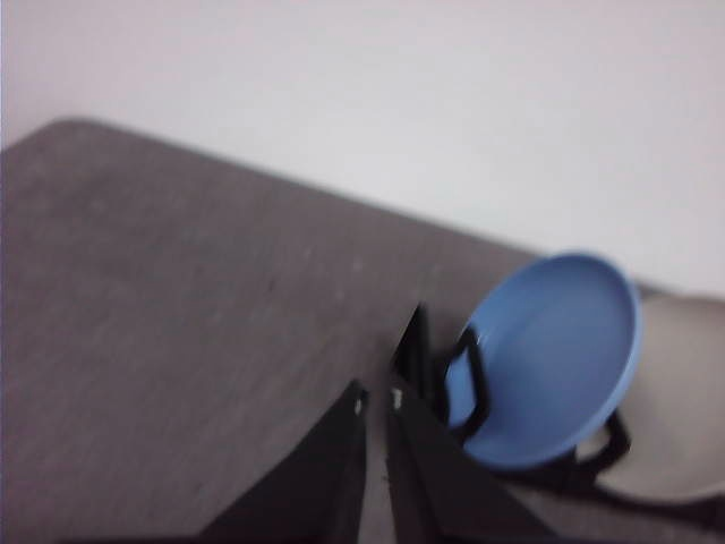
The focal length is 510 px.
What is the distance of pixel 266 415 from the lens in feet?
1.400

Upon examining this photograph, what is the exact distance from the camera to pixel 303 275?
0.600 meters

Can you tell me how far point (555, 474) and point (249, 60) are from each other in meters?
0.624

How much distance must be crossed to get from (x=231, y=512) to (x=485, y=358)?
17.53 inches

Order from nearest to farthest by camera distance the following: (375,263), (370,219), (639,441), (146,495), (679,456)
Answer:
1. (146,495)
2. (679,456)
3. (639,441)
4. (375,263)
5. (370,219)

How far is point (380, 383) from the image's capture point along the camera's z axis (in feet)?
1.631

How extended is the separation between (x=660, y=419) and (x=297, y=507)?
47.4 centimetres

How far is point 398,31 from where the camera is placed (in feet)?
2.204

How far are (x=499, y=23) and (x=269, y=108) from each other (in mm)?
331

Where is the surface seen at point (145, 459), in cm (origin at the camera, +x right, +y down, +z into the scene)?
(-16.4, 13.3, 36.6)

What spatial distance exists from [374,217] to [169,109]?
0.335m

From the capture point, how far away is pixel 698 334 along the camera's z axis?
47.6 centimetres

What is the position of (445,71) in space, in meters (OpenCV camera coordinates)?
(0.092, -0.269, 0.696)

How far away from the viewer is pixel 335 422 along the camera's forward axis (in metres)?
0.102

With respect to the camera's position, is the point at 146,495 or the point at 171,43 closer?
the point at 146,495

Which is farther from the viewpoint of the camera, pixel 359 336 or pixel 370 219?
pixel 370 219

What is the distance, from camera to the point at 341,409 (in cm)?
10.8

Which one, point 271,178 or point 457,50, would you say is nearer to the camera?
point 457,50

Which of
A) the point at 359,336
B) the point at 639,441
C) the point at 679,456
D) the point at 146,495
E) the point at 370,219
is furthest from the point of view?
the point at 370,219

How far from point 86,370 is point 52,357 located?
0.095 feet

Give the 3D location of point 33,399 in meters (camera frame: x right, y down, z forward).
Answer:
(-0.250, 0.093, 0.376)

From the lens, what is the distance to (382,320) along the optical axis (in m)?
0.578

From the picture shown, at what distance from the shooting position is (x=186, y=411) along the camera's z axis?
407 millimetres
